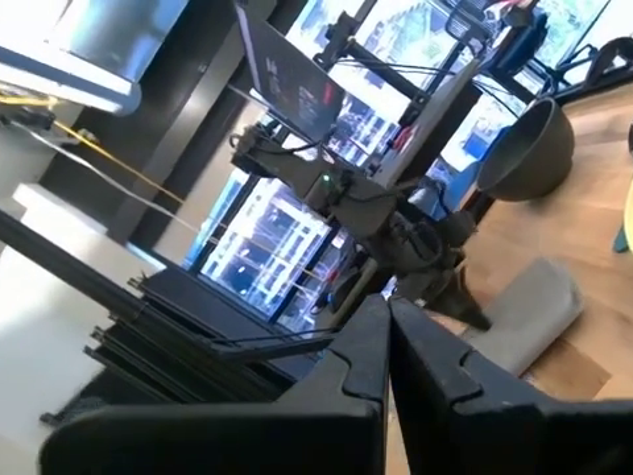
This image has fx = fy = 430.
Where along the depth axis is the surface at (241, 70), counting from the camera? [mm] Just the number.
3495
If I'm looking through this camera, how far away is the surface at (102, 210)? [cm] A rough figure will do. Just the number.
373
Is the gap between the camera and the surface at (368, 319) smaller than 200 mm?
yes
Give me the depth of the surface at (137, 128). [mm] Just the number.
3581
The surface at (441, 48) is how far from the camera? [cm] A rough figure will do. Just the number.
347
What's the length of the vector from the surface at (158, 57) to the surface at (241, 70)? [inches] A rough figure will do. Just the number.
25
